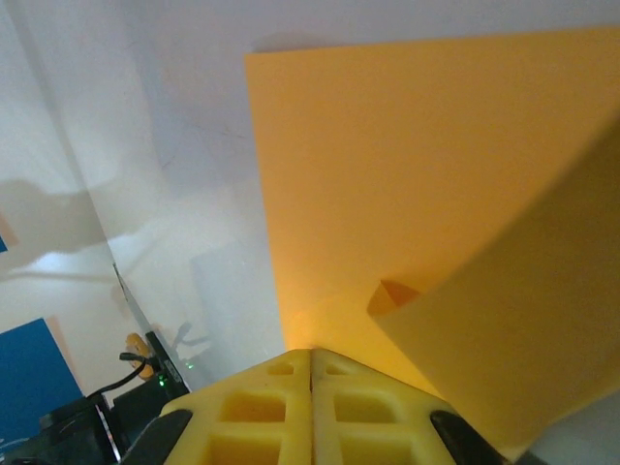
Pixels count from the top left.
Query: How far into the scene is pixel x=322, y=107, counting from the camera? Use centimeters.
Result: about 6.6 cm
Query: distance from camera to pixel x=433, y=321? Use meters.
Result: about 0.061 m
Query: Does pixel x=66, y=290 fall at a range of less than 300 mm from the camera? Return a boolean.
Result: false
